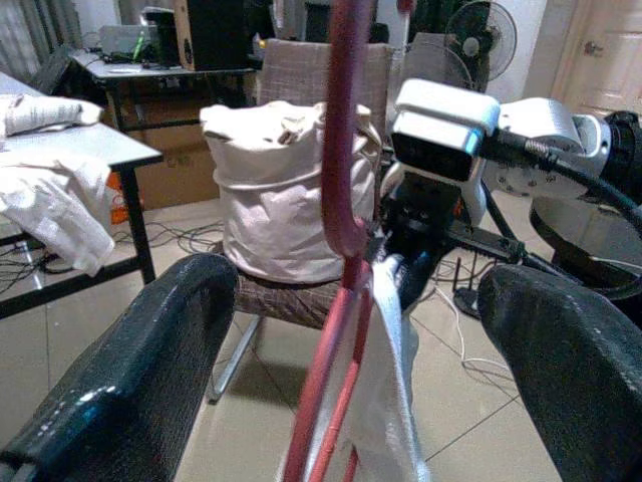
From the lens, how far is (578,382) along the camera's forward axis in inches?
2.71

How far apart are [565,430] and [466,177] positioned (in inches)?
5.38

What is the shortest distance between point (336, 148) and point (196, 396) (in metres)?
0.060

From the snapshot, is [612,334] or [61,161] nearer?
[612,334]

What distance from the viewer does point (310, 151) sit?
799mm

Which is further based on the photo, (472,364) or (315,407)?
(472,364)

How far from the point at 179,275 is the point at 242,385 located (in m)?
1.120

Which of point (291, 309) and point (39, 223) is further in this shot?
point (291, 309)

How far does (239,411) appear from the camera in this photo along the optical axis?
1049mm

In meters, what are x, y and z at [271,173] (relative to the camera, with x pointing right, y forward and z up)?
(-0.109, 0.833, 0.142)

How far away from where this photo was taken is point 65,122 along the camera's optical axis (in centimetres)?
89.1

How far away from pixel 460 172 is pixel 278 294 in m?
0.739

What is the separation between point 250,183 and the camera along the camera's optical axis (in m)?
0.854

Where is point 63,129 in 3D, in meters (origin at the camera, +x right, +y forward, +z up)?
(-0.577, 0.892, 0.252)

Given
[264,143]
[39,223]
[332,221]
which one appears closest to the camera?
[332,221]

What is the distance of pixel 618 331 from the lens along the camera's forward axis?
0.065 metres

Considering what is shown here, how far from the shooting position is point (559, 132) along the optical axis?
0.258m

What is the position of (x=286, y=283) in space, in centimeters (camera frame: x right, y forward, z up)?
(-8.4, 90.0, -9.1)

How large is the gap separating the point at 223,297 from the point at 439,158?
0.130m

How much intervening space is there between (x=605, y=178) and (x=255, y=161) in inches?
25.67

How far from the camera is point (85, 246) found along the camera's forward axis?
66.6 centimetres

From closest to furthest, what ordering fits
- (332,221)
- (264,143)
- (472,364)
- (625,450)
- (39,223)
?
(625,450)
(332,221)
(39,223)
(264,143)
(472,364)

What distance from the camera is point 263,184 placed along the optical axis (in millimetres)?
845
